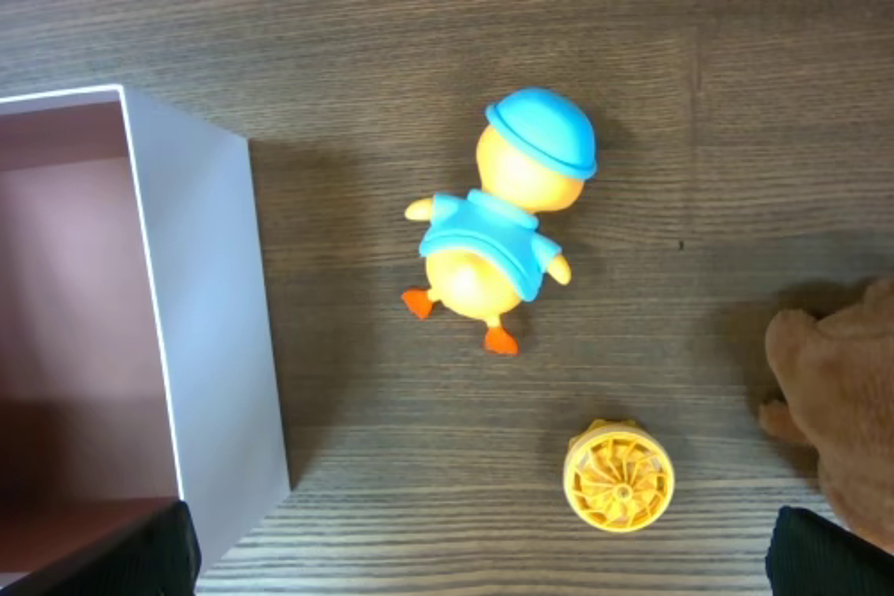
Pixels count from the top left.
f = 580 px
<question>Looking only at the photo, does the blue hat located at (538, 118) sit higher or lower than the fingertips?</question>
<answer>higher</answer>
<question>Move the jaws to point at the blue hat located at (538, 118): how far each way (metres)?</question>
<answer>0.020 right, then 0.047 up</answer>
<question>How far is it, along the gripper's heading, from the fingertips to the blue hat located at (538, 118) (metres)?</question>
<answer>0.180</answer>
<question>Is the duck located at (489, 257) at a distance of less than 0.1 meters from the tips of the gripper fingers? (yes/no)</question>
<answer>no</answer>
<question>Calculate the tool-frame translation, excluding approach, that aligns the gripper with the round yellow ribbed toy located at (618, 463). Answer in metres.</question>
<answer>0.060 right, then 0.102 down</answer>
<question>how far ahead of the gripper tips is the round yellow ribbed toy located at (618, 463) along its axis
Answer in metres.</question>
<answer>0.146</answer>
